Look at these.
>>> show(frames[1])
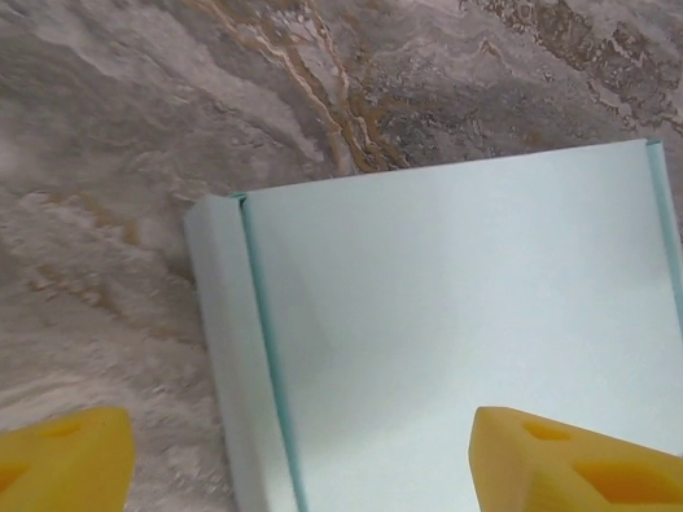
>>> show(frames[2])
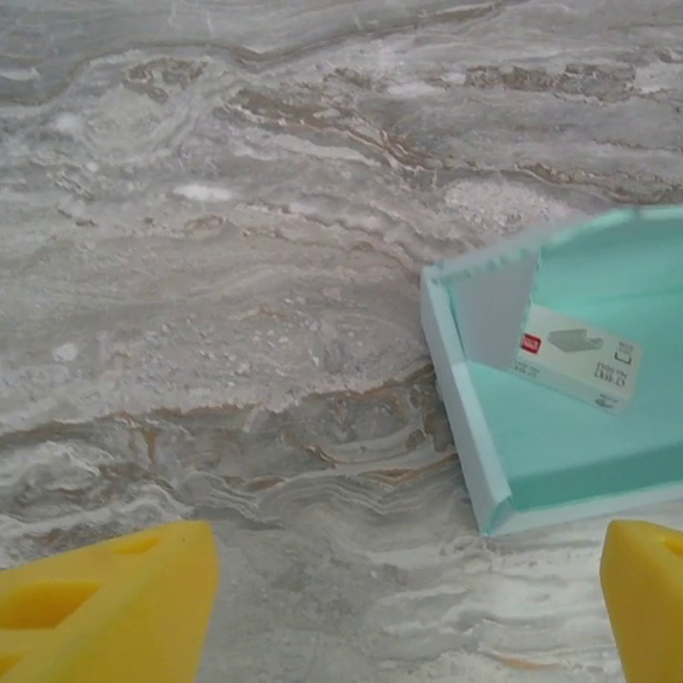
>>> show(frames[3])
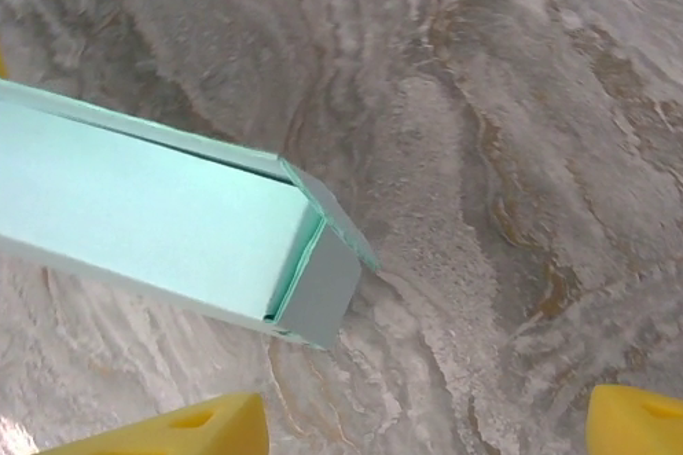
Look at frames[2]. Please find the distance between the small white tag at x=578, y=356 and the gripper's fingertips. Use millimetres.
172
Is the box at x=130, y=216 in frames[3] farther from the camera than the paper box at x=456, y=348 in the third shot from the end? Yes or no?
Yes
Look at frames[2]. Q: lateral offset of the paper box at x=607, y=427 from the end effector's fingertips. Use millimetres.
87 right
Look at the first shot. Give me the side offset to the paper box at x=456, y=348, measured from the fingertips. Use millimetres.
39 right
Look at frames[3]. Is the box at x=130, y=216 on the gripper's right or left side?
left
